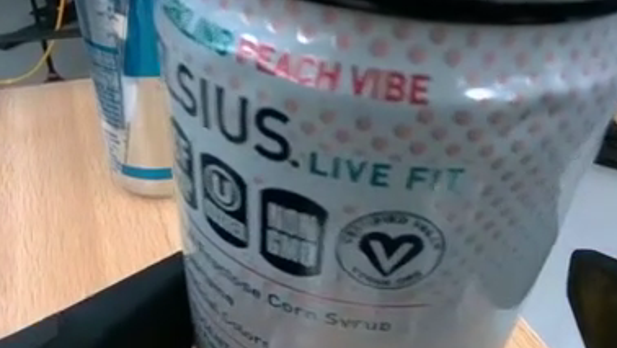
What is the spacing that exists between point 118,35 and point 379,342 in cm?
18.1

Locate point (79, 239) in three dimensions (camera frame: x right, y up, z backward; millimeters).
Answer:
(-100, -29, -236)

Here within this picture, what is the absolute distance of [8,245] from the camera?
0.231 m

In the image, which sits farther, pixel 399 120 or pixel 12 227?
pixel 12 227

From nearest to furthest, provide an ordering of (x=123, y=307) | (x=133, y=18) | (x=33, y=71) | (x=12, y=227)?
(x=123, y=307)
(x=133, y=18)
(x=12, y=227)
(x=33, y=71)

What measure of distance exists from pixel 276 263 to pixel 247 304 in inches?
0.41

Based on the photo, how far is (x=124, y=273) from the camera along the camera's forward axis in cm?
22.3

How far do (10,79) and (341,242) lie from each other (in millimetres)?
2617

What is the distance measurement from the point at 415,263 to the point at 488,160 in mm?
16

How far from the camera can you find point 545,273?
43.5 centimetres

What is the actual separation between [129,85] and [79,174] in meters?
0.073

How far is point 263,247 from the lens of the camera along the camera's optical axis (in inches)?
2.54

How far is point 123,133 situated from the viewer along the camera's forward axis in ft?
0.782

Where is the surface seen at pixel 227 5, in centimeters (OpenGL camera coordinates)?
(-0.8, 1.7, -5.3)

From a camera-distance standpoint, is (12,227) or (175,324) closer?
(175,324)

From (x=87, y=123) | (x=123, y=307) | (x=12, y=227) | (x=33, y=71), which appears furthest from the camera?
(x=33, y=71)

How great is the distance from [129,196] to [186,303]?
177 millimetres

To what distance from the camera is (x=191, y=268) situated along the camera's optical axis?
81 millimetres

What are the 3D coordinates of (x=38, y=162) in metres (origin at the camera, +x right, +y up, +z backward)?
(-0.138, 0.006, -0.276)

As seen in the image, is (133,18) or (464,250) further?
(133,18)

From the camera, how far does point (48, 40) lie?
2.527m

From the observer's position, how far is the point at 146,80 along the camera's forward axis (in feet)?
0.721

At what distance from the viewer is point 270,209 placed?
60 millimetres
